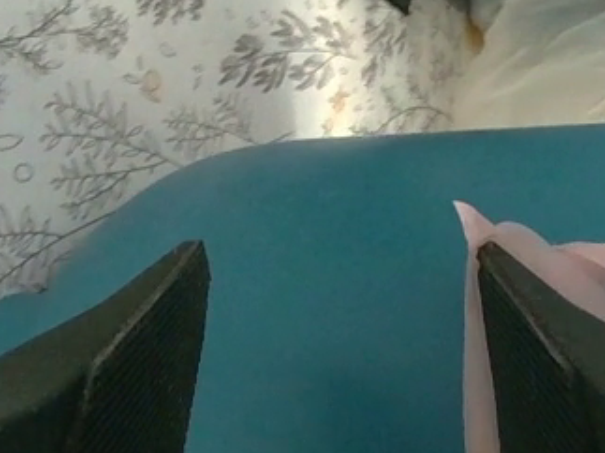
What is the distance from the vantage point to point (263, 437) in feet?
0.518

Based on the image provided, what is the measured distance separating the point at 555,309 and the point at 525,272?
2.0cm

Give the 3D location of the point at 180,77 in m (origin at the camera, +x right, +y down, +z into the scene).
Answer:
(-0.045, -0.056, 0.300)

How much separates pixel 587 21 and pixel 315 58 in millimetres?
153

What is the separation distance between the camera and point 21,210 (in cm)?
24.7

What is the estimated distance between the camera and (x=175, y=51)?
29.6 centimetres

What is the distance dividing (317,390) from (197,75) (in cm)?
18.0

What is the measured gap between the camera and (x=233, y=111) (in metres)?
0.328

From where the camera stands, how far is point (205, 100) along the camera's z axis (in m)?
0.312

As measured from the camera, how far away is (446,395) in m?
0.149

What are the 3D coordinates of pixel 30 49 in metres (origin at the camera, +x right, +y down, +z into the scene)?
(-0.081, -0.054, 0.243)

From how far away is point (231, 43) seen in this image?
1.062 ft

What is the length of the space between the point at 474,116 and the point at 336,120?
131 mm

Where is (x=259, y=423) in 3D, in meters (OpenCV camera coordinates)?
(-0.008, 0.037, 0.160)

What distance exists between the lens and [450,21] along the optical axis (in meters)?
0.507

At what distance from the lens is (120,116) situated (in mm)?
277
